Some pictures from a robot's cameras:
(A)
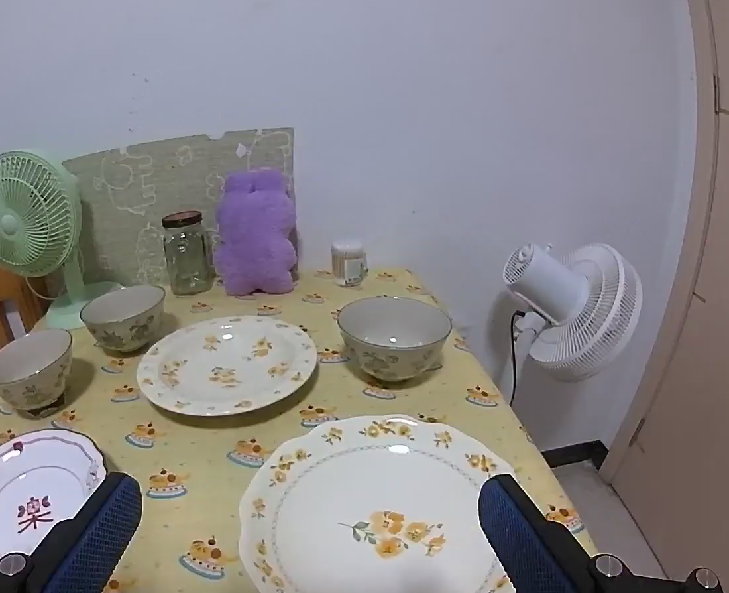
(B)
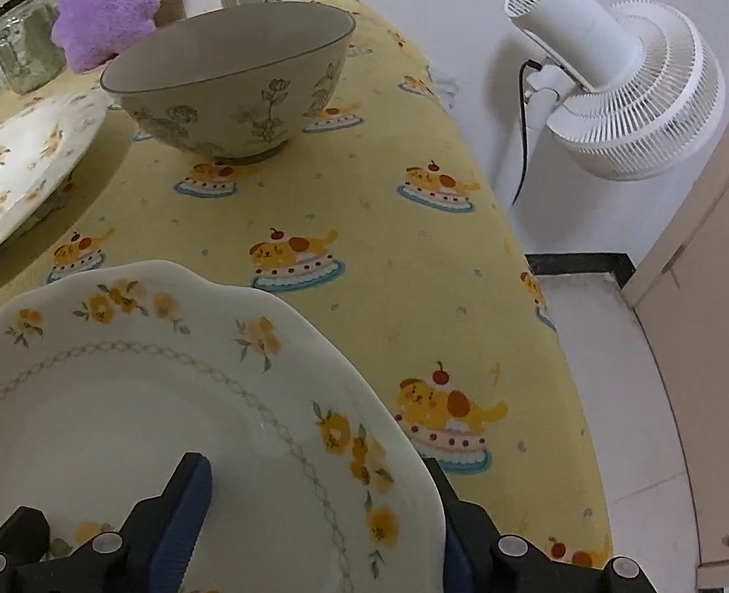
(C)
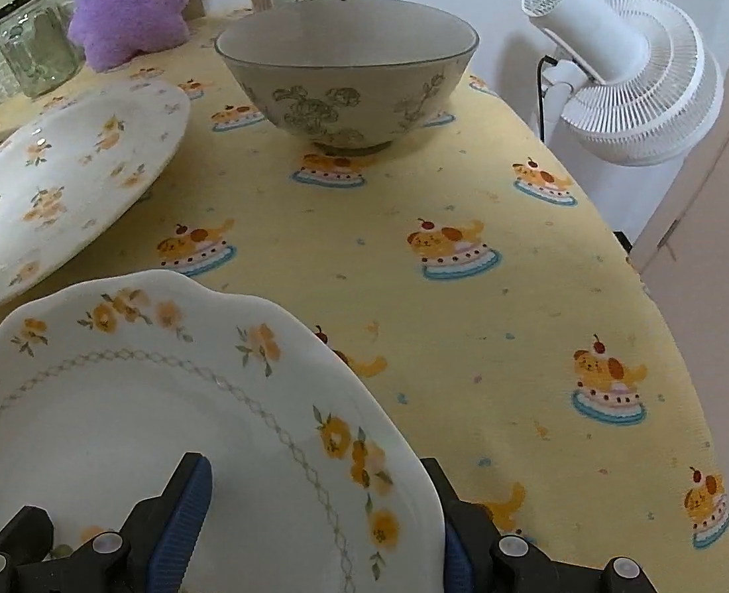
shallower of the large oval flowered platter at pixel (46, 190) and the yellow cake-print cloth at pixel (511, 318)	the yellow cake-print cloth
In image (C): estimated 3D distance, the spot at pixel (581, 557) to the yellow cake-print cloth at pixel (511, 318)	9.4 cm
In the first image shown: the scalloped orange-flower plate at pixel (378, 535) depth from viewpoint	26.2 cm
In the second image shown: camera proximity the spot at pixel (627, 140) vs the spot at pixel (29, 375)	the spot at pixel (29, 375)
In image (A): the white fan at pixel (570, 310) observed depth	69.7 cm
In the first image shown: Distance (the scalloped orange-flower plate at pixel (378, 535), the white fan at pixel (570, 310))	59.3 cm
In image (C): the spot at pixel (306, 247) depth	17.3 cm
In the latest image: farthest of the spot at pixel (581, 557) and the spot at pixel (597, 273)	the spot at pixel (597, 273)
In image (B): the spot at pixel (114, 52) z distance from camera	34.0 cm
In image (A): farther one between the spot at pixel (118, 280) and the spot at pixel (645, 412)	the spot at pixel (645, 412)
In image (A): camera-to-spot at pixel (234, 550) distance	24.5 cm
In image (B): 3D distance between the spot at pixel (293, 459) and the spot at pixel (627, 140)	45.6 cm
